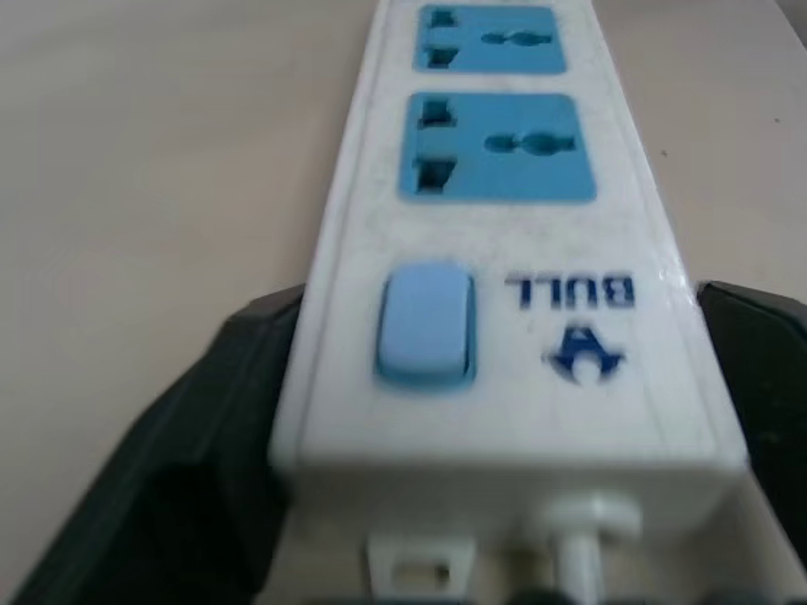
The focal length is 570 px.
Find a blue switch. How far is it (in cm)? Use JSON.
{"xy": [426, 337], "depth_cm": 6.9}
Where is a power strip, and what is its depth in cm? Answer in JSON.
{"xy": [504, 377], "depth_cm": 6.8}
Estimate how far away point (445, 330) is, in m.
0.070
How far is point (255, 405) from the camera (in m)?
0.066
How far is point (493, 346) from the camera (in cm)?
7.1
